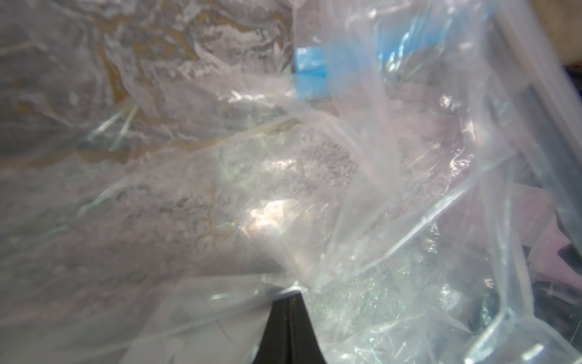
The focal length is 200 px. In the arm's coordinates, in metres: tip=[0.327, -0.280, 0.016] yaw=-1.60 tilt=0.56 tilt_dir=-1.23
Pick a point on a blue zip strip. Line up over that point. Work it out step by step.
Blue zip strip: at (310, 67)
Spot straight below the gripper: (286, 290)
Offset right in the picture ~ 0.010 m
Offset up in the picture ~ 0.090 m
Picture right, in the arm's axes = (cos(yaw), sin(yaw)) = (cos(-1.60), sin(-1.60)) = (-0.029, -1.000)
Picture up, in the arm's axes = (-sin(yaw), cos(yaw)) = (1.000, -0.029)
Move = offset right * picture right + offset up * picture up = 0.010 * (-0.029, -1.000) + 0.090 * (1.000, -0.029) = (0.090, -0.013) m
New position = tip + move = (0.327, -0.280) + (0.090, -0.013) = (0.417, -0.293) m
Distance to move = sqrt(0.090**2 + (-0.013)**2) = 0.091 m
Lined up before the move (within 0.02 m)? 0.091 >= 0.02, so no
